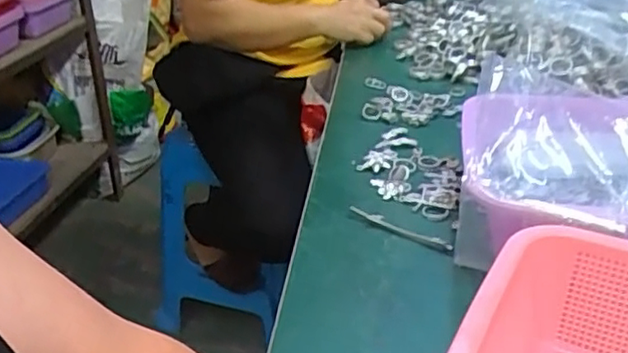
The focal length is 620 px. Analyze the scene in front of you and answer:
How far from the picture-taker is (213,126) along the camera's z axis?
3.683ft

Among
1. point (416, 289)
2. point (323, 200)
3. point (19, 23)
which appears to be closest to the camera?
point (416, 289)

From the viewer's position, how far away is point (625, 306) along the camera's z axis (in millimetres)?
397

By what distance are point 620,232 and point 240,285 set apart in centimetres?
98.3

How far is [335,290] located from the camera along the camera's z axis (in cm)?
47.8

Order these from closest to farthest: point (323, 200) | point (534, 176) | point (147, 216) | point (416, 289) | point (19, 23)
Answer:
point (534, 176)
point (416, 289)
point (323, 200)
point (19, 23)
point (147, 216)

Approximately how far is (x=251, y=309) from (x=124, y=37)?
2.861 feet

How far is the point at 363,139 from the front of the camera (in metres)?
0.718

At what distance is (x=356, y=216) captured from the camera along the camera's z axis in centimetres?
56.6

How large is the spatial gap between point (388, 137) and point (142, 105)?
1.360m

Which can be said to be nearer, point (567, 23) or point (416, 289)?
point (416, 289)

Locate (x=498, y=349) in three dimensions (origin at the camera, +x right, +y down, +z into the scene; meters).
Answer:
(0.103, 0.096, 0.348)

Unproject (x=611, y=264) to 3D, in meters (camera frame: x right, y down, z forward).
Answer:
(0.187, 0.055, 0.393)

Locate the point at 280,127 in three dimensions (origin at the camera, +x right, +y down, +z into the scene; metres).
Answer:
(-0.059, -0.086, 1.096)

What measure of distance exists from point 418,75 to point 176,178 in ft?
1.996

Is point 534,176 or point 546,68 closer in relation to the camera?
point 534,176

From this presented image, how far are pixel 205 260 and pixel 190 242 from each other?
0.052 metres

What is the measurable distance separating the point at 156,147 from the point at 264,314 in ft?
3.095

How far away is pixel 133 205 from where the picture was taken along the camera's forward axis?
6.760ft

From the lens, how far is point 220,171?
1173 millimetres

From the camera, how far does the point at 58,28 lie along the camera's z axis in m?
1.553

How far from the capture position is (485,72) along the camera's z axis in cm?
83.7

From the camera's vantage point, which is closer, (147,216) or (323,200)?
(323,200)
